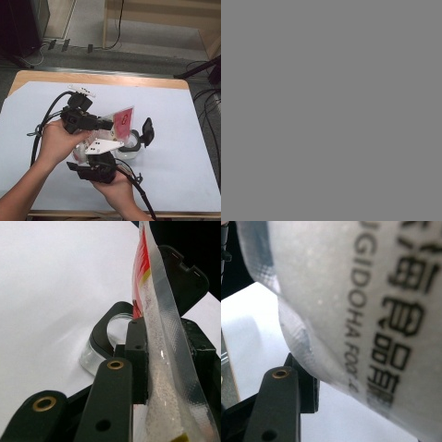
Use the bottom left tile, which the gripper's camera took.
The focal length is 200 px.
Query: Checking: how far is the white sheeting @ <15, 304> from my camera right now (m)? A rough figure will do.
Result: Relative to the camera, the white sheeting @ <15, 304> sits at a depth of 0.29 m.
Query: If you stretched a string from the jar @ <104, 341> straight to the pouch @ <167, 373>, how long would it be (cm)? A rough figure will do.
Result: The distance from the jar @ <104, 341> to the pouch @ <167, 373> is 14 cm.
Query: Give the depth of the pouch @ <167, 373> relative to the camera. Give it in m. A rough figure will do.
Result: The pouch @ <167, 373> is at a depth of 0.08 m.
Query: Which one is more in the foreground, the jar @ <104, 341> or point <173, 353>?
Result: Of the jar @ <104, 341> and point <173, 353>, the shallower in depth is point <173, 353>.
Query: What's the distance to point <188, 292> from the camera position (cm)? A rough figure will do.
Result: The distance from the camera to point <188, 292> is 20 cm.
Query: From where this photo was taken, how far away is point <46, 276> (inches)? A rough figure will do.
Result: The z-distance from the camera to point <46, 276> is 13 in.
